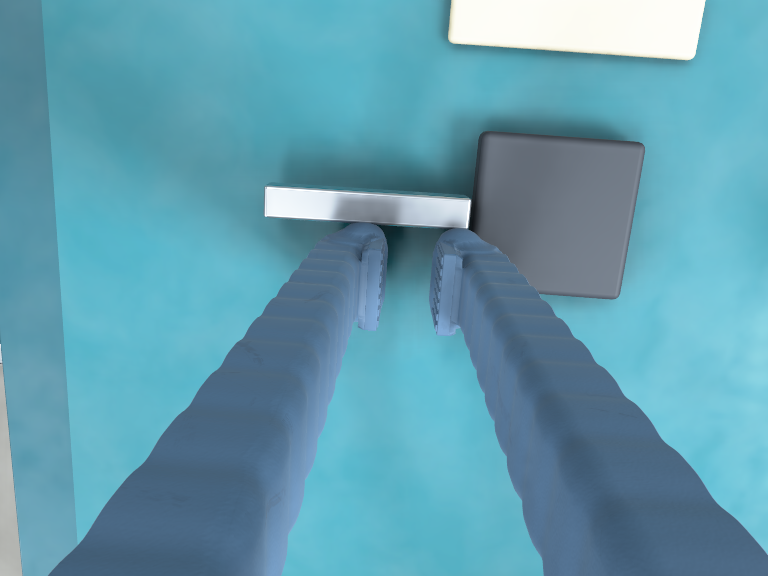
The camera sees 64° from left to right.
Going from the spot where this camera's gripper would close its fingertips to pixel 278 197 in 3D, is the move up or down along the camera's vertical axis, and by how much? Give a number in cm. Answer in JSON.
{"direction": "up", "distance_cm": 3.7}

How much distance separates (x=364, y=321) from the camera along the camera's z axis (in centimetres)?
27.5

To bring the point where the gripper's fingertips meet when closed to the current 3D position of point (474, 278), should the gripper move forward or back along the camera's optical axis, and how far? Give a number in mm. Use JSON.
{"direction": "back", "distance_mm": 59}

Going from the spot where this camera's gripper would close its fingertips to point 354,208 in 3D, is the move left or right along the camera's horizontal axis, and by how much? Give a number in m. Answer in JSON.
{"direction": "left", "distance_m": 0.026}

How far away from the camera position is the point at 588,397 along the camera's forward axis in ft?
0.44

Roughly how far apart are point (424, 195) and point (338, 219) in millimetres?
43

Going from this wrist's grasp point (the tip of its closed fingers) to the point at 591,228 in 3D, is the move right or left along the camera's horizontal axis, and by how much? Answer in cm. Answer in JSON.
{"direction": "right", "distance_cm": 9.1}

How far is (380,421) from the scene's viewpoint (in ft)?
1.17

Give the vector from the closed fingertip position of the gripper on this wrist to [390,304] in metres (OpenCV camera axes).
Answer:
(-0.009, 0.015, 0.034)

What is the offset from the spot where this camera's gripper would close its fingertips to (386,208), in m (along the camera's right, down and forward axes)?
(-0.011, -0.032, -0.009)

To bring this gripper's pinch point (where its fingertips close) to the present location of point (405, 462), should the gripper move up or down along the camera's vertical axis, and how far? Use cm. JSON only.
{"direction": "down", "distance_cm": 10.9}

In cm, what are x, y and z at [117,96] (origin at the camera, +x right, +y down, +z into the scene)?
(-13.7, -9.8, 31.4)

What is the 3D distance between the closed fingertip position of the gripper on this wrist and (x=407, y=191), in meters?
0.04

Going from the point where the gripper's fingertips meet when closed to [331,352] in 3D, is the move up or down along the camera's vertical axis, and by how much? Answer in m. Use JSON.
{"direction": "down", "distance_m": 0.025}

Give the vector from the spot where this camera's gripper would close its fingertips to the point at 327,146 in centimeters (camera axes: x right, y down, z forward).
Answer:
(-4.1, -6.7, 1.4)

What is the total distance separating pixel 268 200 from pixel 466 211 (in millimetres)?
95

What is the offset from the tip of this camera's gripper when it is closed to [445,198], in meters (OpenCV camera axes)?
(0.017, -0.037, -0.008)

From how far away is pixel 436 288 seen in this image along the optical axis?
0.929 ft

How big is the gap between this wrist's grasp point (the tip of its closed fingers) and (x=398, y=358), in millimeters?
62

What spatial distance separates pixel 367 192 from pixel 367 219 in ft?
0.04
